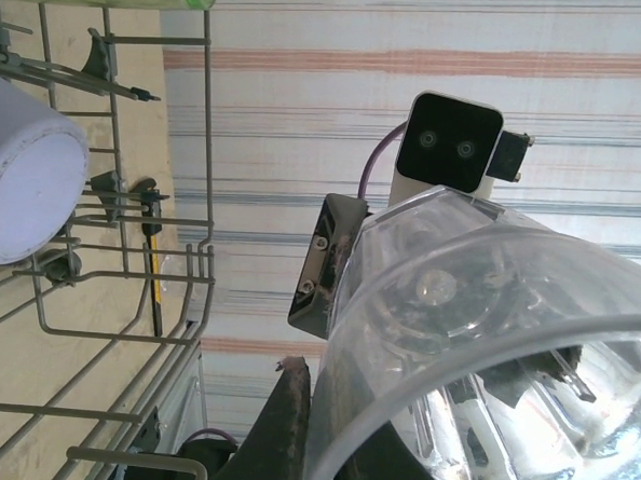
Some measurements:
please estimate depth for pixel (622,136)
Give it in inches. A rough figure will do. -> It's roughly 26 inches from the lens.
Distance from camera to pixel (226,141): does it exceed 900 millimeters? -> no
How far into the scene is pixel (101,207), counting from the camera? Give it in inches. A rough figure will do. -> I'd estimate 13 inches.
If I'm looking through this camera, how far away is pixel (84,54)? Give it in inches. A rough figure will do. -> Depth: 17 inches.
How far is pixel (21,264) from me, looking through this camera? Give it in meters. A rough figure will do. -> The depth is 0.34 meters.
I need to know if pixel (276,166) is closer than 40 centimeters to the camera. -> no
